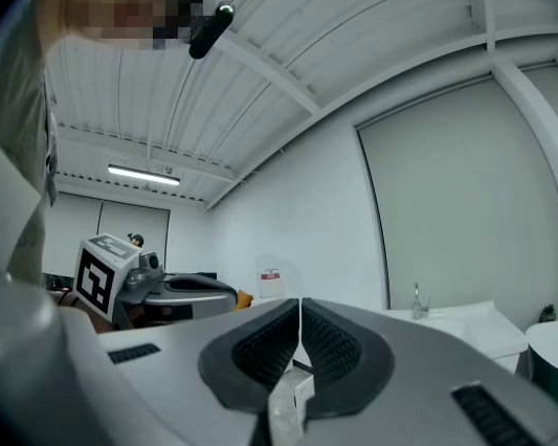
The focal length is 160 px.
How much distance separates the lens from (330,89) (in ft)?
4.125

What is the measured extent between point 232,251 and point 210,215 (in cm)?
185.9

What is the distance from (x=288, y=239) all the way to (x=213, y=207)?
3.159m

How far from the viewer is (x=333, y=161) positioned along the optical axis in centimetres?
139.7

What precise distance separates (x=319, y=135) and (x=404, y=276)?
1.592 m

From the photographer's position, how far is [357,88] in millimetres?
1045

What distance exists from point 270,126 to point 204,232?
3.230m

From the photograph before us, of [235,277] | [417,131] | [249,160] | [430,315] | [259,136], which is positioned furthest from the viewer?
[235,277]

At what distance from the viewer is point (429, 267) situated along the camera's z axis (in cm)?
79.5

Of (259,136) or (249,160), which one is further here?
(249,160)

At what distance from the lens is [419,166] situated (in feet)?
2.993

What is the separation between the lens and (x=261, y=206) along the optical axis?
89.65 inches

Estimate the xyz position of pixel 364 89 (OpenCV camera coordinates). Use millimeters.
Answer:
(735, -1210, 1037)

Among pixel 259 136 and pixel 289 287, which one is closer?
pixel 289 287

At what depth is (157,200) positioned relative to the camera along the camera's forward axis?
3530 mm

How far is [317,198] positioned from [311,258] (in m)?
0.584

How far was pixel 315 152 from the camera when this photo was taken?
159.2cm

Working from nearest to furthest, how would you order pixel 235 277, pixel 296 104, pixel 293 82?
pixel 293 82
pixel 296 104
pixel 235 277

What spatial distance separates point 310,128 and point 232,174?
1605 mm

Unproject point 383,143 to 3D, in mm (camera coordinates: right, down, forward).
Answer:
(928, -723, 1155)

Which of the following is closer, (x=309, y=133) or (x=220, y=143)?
(x=309, y=133)

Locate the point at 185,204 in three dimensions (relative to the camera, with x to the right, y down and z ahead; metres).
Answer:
(-2.448, -0.472, 3.899)

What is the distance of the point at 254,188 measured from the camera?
2.491m
